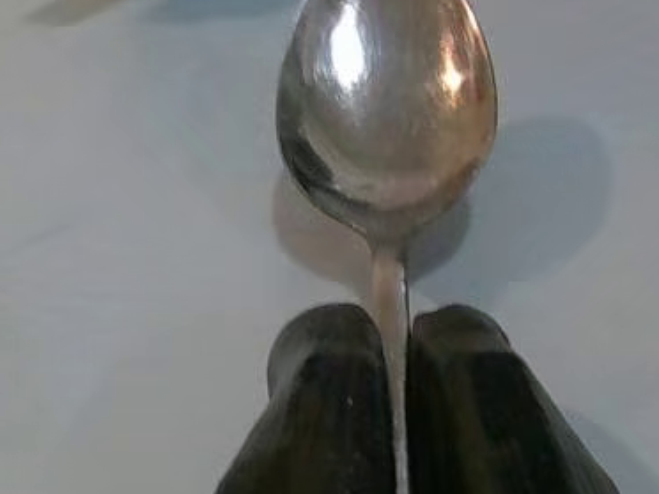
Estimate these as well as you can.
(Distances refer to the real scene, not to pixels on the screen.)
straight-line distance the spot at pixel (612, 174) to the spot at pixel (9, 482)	122 mm.
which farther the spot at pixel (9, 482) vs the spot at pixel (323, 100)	The spot at pixel (323, 100).
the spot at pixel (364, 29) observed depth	135 mm.
